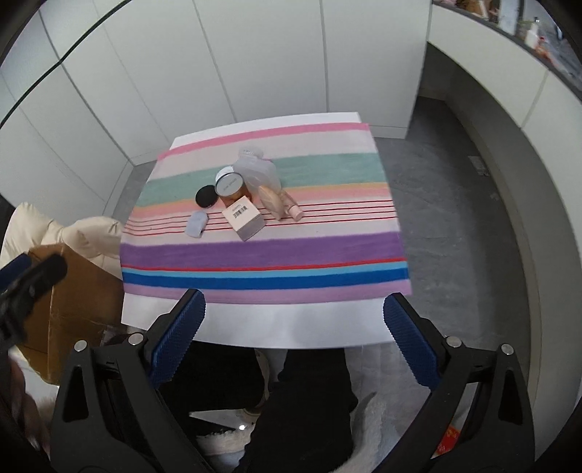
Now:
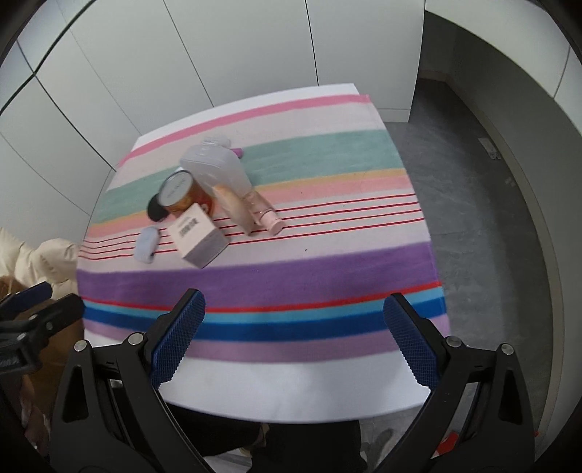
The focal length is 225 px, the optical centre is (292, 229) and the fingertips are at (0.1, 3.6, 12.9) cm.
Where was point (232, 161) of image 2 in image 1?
[272, 169]
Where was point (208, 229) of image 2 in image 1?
[254, 214]
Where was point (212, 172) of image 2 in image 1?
[258, 176]
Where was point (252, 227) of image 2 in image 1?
[282, 215]
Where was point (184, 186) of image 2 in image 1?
[237, 183]
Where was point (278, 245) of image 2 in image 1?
[298, 227]
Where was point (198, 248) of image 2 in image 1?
[247, 226]
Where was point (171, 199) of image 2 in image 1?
[227, 191]
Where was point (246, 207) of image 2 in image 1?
[281, 201]
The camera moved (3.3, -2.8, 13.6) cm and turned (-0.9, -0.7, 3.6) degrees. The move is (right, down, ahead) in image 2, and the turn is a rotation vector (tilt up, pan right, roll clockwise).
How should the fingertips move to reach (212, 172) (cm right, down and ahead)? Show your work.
Same point in image 1: (258, 176)
Lens distortion: too large to triangulate
Depth ≈ 24.5 cm
Right of the camera ≈ -9.4 cm
Down from the camera ≈ -6.7 cm
From the fingertips = (right, down, depth) - fingertips = (-9.4, -6.7, 24.5) - (0.1, 3.6, 12.9) = (-9.5, -10.3, 11.6) cm
Is that point where the fingertips would close? no
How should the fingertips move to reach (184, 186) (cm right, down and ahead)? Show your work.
Same point in image 1: (237, 183)
Lens distortion: too large to triangulate
Depth ≈ 24.9 cm
Right of the camera ≈ -13.2 cm
Down from the camera ≈ -5.3 cm
From the fingertips = (right, down, depth) - fingertips = (-13.2, -5.3, 24.9) - (0.1, 3.6, 12.9) = (-13.3, -8.9, 12.0) cm
Is that point where the fingertips would close? no
